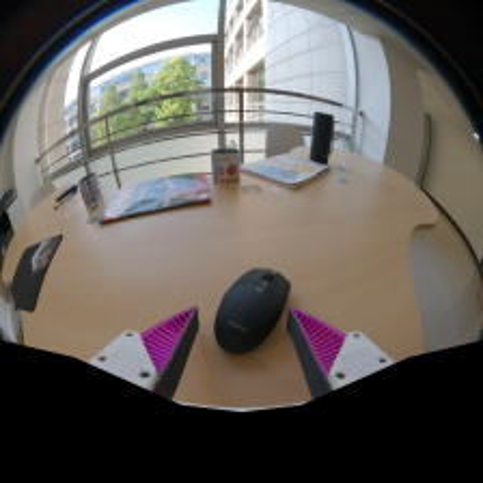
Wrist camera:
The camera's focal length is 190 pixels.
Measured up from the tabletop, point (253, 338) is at 23 millimeters.
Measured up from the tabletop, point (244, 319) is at 36 millimeters.
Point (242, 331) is 31 millimeters above the tabletop.
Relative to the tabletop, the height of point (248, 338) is 25 millimeters.
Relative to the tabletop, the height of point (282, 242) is 0 millimeters.
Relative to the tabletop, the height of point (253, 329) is 30 millimeters.
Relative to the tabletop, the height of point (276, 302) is 30 millimeters.
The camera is 199 millimeters above the tabletop.
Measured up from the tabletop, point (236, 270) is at 0 millimeters.
